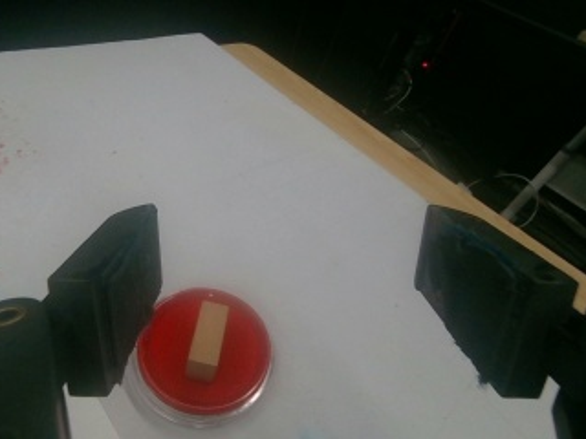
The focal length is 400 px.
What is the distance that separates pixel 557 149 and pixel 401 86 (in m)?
0.661

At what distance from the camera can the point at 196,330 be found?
0.199 metres

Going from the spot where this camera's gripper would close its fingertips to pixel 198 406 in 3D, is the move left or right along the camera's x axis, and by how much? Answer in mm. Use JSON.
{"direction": "left", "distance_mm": 46}

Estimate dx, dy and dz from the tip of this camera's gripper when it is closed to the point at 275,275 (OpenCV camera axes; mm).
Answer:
(-12, 32, 176)

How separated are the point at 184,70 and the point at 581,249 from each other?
1.569 metres

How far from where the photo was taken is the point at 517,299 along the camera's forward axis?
74 millimetres

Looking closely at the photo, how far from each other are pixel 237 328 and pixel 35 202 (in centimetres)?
17.5

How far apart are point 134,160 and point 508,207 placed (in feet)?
5.058

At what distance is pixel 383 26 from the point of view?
150.8 cm

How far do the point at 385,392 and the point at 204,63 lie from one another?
1.409ft

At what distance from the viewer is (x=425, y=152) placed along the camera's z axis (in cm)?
175.5

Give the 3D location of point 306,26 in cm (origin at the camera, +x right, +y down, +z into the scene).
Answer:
(4.2, -61.9, 128.1)

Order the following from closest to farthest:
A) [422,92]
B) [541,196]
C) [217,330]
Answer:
[217,330]
[541,196]
[422,92]

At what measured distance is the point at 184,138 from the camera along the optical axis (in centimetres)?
37.5

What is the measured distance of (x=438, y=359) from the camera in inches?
11.03

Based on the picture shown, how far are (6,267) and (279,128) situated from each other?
11.43 inches

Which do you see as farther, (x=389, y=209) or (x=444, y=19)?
(x=444, y=19)

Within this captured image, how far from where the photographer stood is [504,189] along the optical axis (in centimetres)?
161.2

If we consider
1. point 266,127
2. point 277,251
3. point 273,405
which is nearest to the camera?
point 273,405

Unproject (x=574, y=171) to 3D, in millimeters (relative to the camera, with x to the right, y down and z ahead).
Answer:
(941, -163, 1421)

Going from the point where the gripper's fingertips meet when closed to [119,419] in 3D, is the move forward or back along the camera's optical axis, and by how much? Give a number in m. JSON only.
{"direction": "forward", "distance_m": 0.080}

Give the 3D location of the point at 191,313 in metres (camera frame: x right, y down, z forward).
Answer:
(-0.061, 0.056, 0.232)

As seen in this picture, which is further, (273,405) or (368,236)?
(368,236)

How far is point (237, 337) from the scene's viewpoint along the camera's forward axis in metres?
0.230

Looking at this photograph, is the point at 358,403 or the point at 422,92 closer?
the point at 358,403

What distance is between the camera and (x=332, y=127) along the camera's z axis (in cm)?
50.4

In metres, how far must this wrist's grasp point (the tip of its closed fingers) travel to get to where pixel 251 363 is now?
0.132
